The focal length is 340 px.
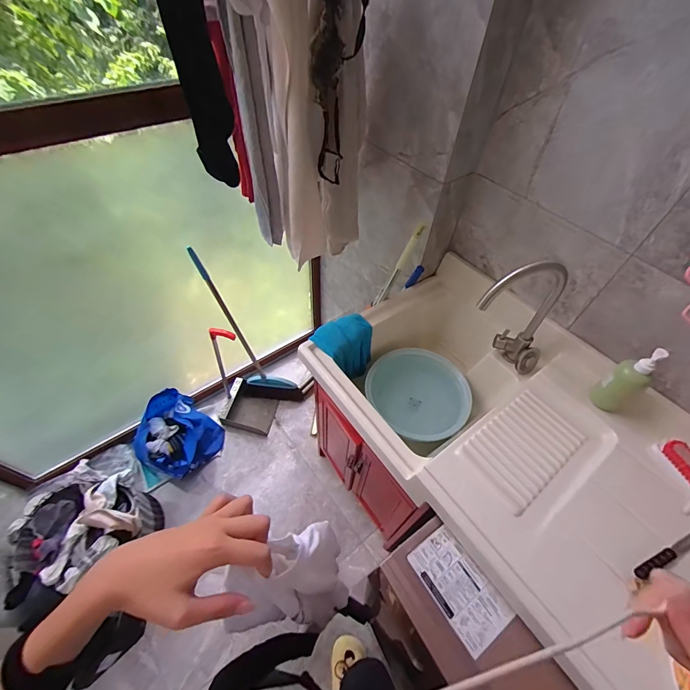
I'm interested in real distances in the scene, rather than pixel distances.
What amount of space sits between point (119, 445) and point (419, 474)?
1502 mm

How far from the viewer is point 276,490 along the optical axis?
157.4 centimetres

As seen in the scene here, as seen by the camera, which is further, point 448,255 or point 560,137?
point 448,255

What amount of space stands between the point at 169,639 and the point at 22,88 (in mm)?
2692

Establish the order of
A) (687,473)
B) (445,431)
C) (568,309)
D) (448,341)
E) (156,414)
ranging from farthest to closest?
(156,414), (448,341), (445,431), (568,309), (687,473)

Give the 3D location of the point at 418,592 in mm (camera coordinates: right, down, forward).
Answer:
(142, 475, 654)

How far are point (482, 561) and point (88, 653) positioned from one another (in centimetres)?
61.0

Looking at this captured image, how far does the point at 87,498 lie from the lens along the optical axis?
3.817 feet

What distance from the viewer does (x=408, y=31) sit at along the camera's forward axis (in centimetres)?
77.9

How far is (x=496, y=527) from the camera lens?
0.666m

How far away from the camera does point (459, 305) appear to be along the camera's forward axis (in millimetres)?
1201

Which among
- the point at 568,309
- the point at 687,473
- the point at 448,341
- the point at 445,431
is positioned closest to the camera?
the point at 687,473

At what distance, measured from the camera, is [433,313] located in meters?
1.235

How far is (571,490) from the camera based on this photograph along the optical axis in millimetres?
727

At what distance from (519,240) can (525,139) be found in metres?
0.238

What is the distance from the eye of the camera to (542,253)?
89.3 cm

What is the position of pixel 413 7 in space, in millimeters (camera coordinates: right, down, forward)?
(151, -742, 749)

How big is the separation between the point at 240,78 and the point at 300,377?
1.443 metres

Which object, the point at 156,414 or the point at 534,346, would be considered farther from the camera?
the point at 156,414

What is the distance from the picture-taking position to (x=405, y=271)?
1166 millimetres

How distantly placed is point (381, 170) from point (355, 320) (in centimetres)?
47.7

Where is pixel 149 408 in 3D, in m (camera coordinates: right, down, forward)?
(-0.899, 0.294, 1.567)

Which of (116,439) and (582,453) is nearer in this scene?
(582,453)
